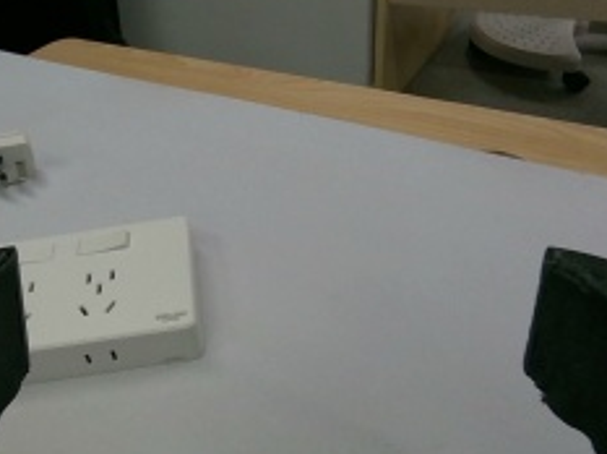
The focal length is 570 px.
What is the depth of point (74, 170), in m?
0.431
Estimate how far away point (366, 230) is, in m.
0.338
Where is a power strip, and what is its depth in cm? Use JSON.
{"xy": [108, 277], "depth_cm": 29.8}
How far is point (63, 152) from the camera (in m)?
0.453
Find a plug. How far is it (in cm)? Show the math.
Location: (6, 147)
Endpoints: (9, 134), (9, 183)
Size in pixels = 183 - 134 = 49 px
True size ≈ 3.7 cm
Distance = focal length · true size / size in pixels = 570 · 3.7 / 49 = 43.0 cm
